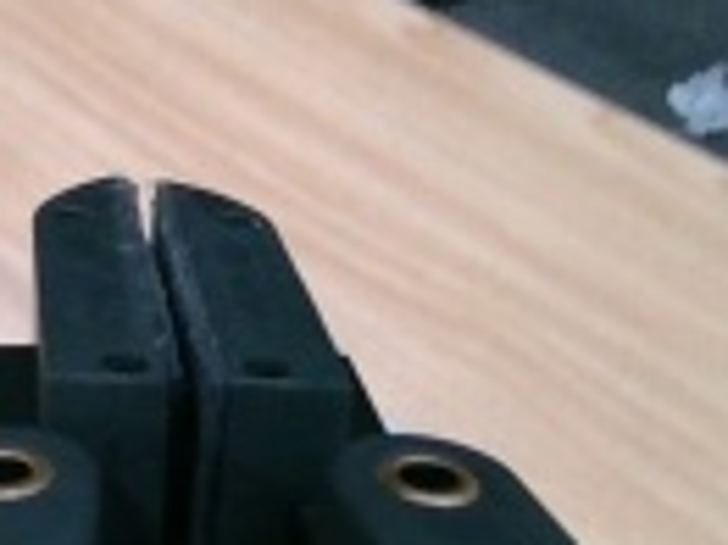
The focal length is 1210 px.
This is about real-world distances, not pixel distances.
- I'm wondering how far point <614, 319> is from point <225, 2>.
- 17.9 centimetres
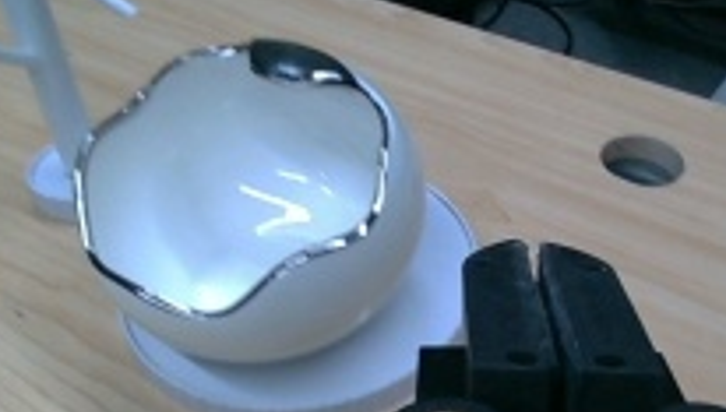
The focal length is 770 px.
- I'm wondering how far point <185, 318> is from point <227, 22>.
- 34.5 centimetres
